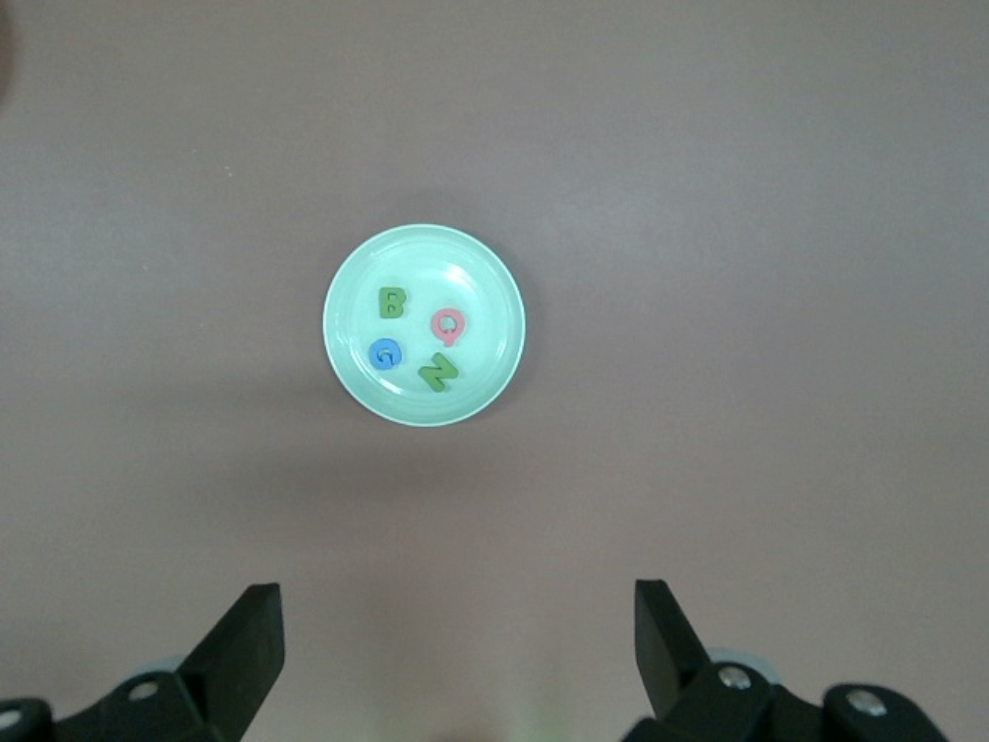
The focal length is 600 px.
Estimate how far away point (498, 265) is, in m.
0.58
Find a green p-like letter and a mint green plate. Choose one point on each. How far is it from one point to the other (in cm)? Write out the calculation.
Green p-like letter: at (393, 297), depth ≈ 60.1 cm
Mint green plate: at (424, 316), depth ≈ 60.7 cm
Gap across the image ≈ 3.5 cm
Depth gap = 60.7 - 60.1 = 0.6 cm
Distance = sqrt(gap across the image^2 + depth gap^2) = sqrt(3.5^2 + 0.6^2) = 3.6 cm
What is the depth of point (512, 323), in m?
0.60
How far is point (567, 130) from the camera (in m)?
0.58
